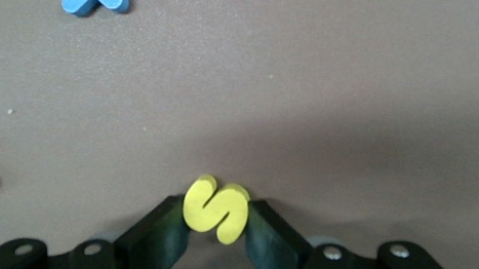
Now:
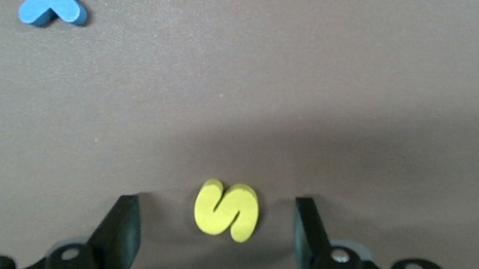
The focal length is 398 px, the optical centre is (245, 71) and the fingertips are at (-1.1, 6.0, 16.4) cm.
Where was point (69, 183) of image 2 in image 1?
[120, 174]
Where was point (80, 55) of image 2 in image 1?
[124, 43]
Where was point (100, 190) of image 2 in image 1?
[151, 180]
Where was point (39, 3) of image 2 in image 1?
out of view
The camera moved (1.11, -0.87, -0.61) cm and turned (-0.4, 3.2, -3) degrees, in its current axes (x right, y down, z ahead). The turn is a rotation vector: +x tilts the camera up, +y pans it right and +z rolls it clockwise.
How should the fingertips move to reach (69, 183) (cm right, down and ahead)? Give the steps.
Match in image 1: (120, 174)
Lens distortion: small, but the shift is too small to rely on once the turn is undone
Depth by eye ≈ 16.0 cm
Right of the camera = (x - centre x) * depth / focal length = (69 - 245) * 16.0 / 398 = -7.1 cm
Down from the camera = (y - centre y) * depth / focal length = (183 - 71) * 16.0 / 398 = 4.5 cm
From the fingertips = (right, down, depth) - fingertips = (-7.1, 4.5, 16.0) - (-1.1, 6.0, 16.4) = (-6.0, -1.5, -0.4) cm
Between the fingers? no
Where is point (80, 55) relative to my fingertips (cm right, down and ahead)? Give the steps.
Match in image 1: (124, 43)
Lens distortion: small
With the camera's turn undone = (124, 43) rotated by (0.4, -3.2, 3) degrees = (101, 33)
Parallax in y = 33 - 55 = -22 px
Pixels from centre = 33 - 71 = -38 px
Depth = (focal length * move down - pixels from centre * move ahead) / parallax = (398 * (-0.87) - (-38) * (-0.61)) / (-22) = (-346.26 - 23.18) / (-22) = -369.44 / (-22) = 16.8 cm
Right of the camera = (x - centre x) * depth / focal length = (80 - 245) * 16.8 / 398 = -7.0 cm
Down from the camera = (y - centre y) * depth / focal length = (55 - 71) * 16.8 / 398 = -0.7 cm
From the fingertips = (right, down, depth) - fingertips = (-7.0, -0.7, 16.8) - (-1.1, 6.0, 16.4) = (-5.9, -6.7, 0.4) cm
Between the fingers? no
